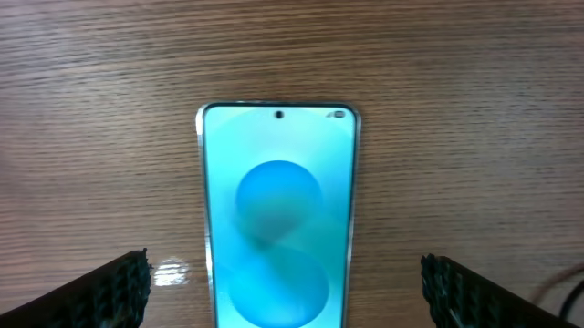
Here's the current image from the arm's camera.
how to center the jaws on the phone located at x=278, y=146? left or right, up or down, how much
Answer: left by 0.6 cm / up by 2.0 cm
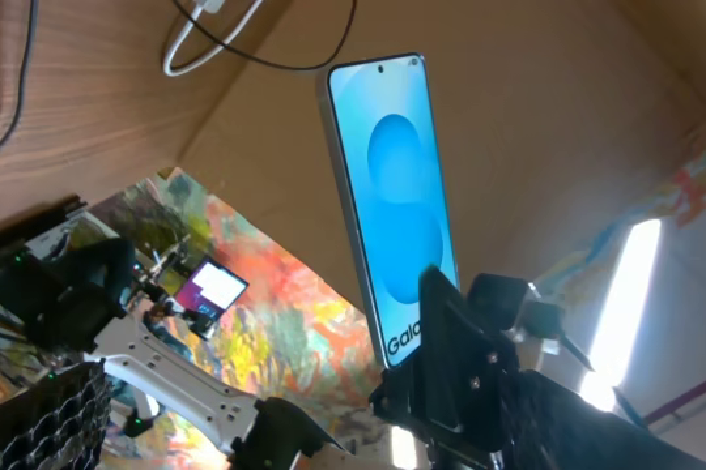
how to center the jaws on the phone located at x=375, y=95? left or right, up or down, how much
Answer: right by 2.8 cm / up by 4.5 cm
